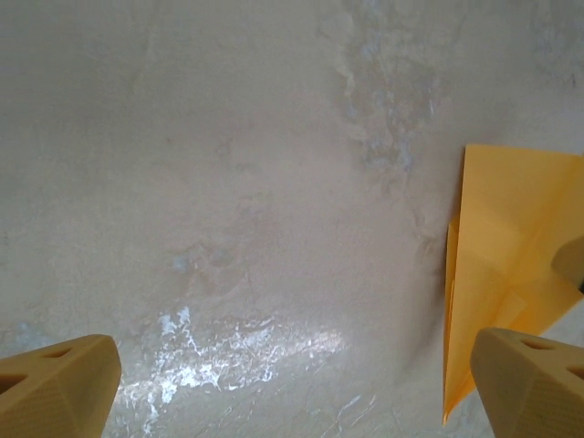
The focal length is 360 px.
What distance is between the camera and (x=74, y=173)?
0.16 meters

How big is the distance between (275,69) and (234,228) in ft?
0.30

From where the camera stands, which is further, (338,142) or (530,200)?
(530,200)

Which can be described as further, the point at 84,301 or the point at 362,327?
the point at 362,327

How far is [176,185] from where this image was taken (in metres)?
0.18

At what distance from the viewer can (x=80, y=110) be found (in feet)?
0.52

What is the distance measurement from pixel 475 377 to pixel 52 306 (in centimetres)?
16.8

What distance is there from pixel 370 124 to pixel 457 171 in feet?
0.28

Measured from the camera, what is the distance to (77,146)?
0.16m

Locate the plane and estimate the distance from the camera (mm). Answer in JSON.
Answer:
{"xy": [511, 237], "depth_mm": 252}

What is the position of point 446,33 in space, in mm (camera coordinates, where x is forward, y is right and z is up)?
(251, 113, 130)

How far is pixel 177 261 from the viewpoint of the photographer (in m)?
0.18

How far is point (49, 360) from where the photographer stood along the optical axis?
7.6 cm

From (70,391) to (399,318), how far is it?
21.6 centimetres

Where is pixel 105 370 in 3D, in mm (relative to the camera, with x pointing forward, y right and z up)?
(89, -46, -39)

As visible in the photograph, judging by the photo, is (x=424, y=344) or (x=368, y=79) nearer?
(x=368, y=79)

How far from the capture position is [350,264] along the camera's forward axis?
0.747 feet

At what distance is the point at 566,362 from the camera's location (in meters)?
0.07
